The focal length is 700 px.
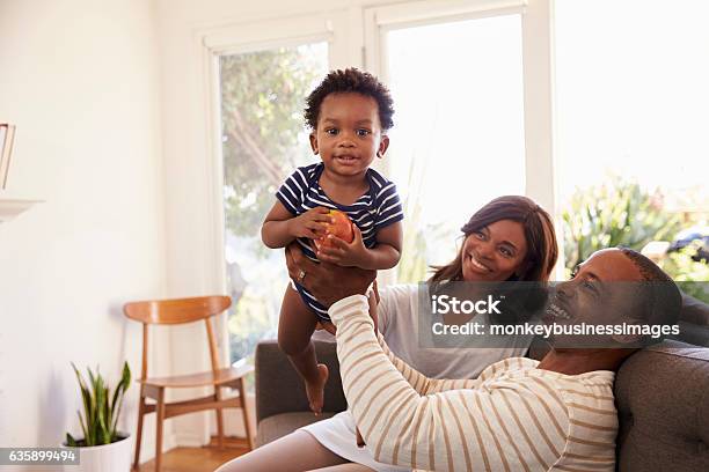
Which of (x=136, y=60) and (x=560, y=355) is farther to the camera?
(x=136, y=60)

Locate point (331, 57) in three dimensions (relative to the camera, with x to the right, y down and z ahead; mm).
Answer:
(-119, -940, 3664)

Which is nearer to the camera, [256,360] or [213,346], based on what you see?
[256,360]

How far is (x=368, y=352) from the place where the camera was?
50.8 inches

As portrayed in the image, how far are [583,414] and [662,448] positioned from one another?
0.14m

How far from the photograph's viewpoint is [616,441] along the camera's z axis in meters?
1.32

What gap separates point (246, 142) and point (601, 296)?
2.90 metres

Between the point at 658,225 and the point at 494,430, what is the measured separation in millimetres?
2908

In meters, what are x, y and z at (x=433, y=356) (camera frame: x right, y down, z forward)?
(0.24, 0.37, 2.13)

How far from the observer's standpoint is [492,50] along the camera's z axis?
3.42m

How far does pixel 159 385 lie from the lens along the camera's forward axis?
10.6ft

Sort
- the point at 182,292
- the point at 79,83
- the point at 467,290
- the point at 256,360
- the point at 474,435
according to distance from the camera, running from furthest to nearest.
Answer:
the point at 182,292
the point at 79,83
the point at 256,360
the point at 467,290
the point at 474,435

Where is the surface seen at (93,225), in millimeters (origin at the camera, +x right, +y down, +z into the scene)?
(-1266, -53, 3383)

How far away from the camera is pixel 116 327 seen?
11.6 ft

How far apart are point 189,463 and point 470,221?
2337 mm

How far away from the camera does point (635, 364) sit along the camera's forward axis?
1311 mm

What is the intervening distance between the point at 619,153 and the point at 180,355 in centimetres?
269

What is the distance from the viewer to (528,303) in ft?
6.65

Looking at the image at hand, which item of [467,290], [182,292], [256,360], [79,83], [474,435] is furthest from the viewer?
[182,292]

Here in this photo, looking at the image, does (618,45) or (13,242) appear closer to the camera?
(13,242)

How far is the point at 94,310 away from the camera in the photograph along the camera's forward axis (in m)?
3.37

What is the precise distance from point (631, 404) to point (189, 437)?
10.4 ft

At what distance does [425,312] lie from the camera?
7.21 feet
